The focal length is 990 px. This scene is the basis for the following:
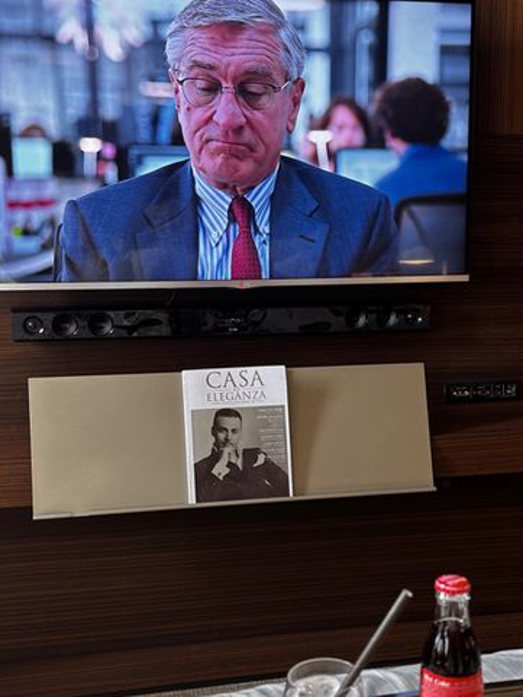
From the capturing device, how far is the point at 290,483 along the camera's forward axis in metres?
2.34

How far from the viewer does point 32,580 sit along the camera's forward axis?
2.49 m

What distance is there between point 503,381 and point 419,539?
481 millimetres

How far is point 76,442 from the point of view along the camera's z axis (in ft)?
7.55

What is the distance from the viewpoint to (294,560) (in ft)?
8.51

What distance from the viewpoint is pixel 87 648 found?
8.30 feet

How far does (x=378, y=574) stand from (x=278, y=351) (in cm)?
67

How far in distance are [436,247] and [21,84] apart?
40.7 inches

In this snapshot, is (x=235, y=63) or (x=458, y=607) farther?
(x=235, y=63)

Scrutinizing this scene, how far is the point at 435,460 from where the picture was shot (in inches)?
95.9

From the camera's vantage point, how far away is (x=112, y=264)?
2.33m

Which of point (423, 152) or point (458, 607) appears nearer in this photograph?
point (458, 607)

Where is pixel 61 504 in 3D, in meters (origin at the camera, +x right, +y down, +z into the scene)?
(-0.45, 0.36, 2.28)

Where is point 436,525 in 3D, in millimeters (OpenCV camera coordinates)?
(474, 478, 2639)

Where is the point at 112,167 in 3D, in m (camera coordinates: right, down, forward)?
(-0.33, -0.41, 2.31)

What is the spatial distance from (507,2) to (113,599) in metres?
1.80

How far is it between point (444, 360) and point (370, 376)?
256 millimetres

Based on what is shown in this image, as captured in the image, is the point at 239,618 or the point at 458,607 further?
the point at 239,618

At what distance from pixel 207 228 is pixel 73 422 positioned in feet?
1.79

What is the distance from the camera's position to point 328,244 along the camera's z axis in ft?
7.91

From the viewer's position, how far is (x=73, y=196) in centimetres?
230
